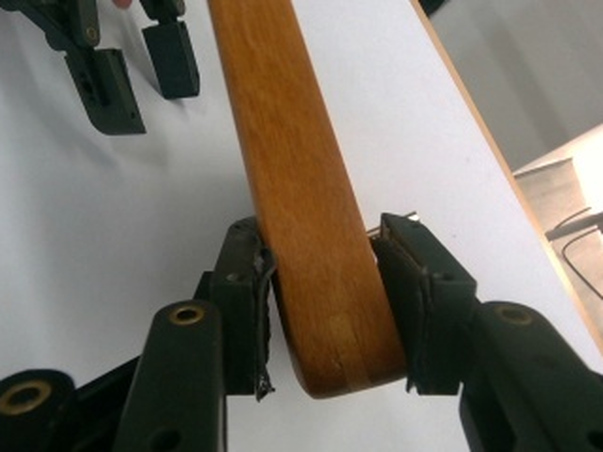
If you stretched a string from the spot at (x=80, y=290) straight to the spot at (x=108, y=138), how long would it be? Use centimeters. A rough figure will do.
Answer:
Approximately 8 cm.
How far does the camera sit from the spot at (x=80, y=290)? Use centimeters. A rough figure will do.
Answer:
Approximately 18 cm.
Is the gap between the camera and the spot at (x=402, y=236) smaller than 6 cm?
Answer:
No.
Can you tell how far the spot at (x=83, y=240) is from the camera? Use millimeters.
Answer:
Approximately 187 mm.
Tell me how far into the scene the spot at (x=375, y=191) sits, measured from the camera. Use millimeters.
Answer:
Approximately 311 mm.
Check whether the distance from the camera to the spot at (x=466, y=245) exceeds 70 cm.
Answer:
No.
